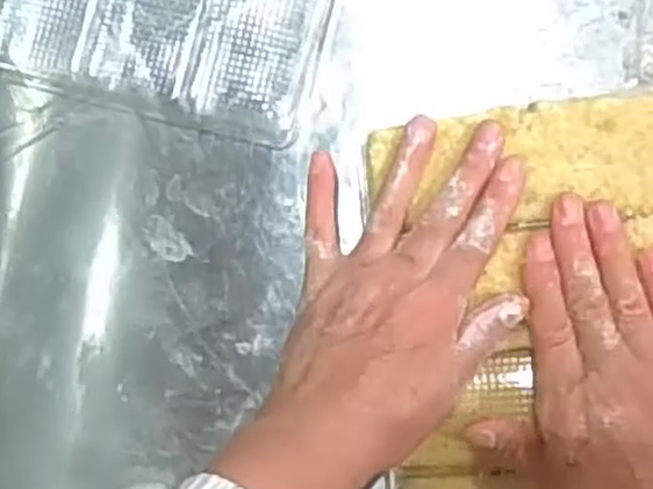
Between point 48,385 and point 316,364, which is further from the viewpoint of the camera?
point 48,385

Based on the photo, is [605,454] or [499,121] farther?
[499,121]

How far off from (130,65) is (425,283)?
213 millimetres

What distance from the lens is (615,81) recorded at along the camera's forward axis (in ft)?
1.484

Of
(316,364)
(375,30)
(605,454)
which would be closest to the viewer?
(605,454)

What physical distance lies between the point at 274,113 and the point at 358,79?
0.164 ft

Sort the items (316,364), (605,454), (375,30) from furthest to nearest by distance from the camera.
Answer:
(375,30)
(316,364)
(605,454)

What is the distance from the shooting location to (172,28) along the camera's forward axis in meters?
0.486

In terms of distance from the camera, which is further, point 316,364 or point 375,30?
point 375,30

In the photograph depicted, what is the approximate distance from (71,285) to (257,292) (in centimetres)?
10.9

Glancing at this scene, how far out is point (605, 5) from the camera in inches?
17.93

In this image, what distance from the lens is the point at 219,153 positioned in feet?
1.570

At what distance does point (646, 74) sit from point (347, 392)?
0.229m

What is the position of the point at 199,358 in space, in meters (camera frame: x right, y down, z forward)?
(-0.070, 0.063, 0.478)

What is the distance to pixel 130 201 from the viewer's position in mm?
486

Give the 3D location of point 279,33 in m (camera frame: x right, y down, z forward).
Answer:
(-0.026, -0.118, 0.475)

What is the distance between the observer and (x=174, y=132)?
48.3cm

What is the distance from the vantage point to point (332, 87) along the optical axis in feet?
1.556

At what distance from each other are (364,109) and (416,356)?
5.74 inches

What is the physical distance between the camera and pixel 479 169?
0.424 metres

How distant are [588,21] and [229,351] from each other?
264 mm

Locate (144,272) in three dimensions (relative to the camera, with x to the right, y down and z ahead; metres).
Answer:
(-0.103, 0.015, 0.486)

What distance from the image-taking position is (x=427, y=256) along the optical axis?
1.376 ft
